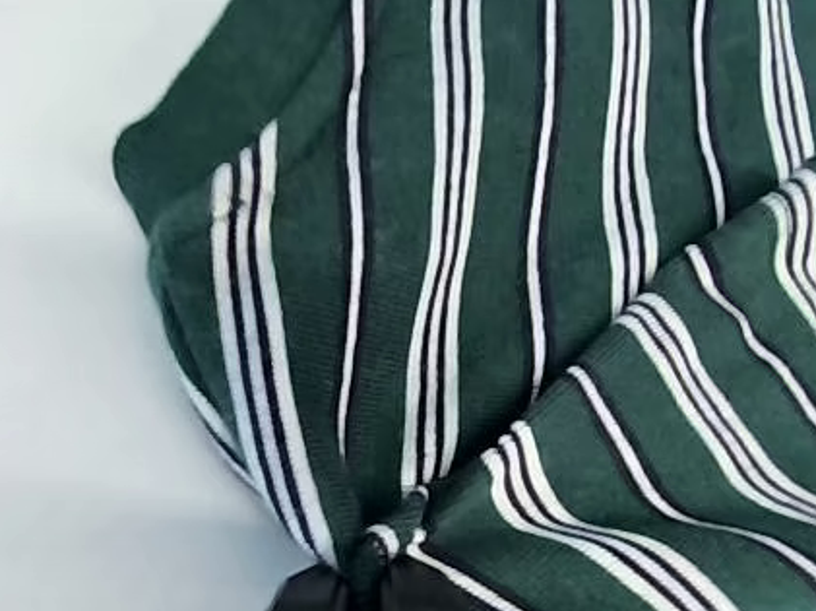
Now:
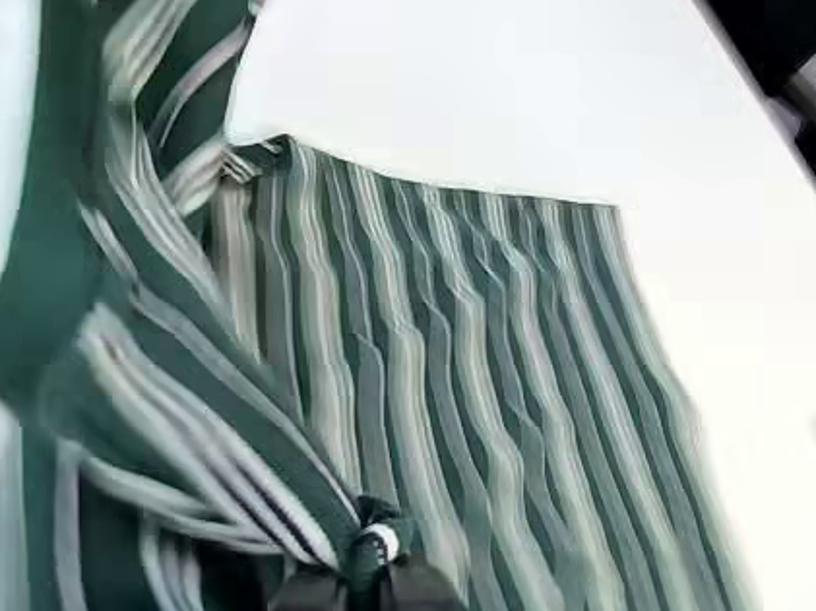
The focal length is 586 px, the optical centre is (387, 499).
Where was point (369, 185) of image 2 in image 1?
out of view
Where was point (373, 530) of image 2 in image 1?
on the gripper
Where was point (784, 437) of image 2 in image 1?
out of view
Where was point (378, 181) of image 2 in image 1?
out of view
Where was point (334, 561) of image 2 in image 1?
on the gripper
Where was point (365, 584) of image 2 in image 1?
on the gripper
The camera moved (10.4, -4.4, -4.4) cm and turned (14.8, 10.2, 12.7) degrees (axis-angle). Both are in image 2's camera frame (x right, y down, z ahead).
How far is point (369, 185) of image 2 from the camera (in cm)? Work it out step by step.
Same point in image 1: out of view, so can't triangulate
Estimated depth ≈ 29.2 cm
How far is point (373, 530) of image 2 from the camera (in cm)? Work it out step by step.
Same point in image 1: it moves with the camera, so can't triangulate
Estimated depth ≈ 9.2 cm
